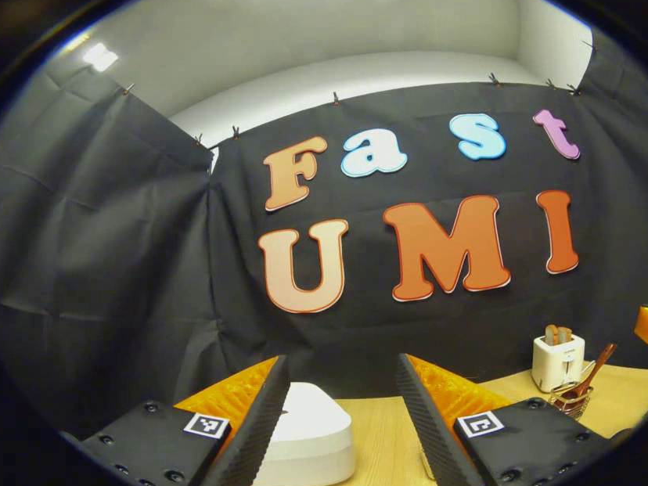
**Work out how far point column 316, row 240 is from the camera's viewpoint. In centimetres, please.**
47.0 centimetres.

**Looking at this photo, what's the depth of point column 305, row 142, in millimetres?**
569 millimetres.

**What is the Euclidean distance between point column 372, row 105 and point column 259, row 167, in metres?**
0.337 metres.

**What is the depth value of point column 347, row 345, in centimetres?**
39.0 centimetres.

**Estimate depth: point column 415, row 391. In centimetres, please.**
9.5 centimetres.

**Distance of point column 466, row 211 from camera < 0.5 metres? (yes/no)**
Yes.

